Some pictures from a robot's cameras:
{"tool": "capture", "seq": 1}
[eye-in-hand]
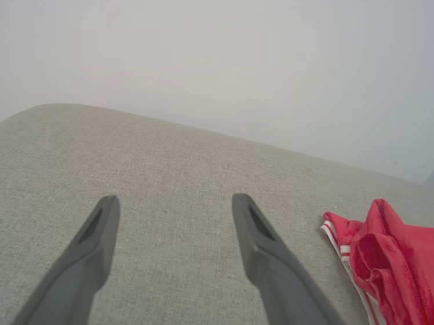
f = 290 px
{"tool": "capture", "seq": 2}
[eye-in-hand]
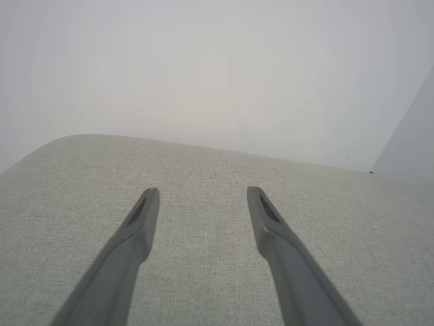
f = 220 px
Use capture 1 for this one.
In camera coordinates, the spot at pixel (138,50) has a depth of 59 cm.
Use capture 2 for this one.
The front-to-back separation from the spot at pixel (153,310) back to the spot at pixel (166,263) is 3 cm.
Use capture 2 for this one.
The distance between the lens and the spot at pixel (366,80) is 60 cm.
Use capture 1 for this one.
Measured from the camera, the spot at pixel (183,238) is 25 cm away.
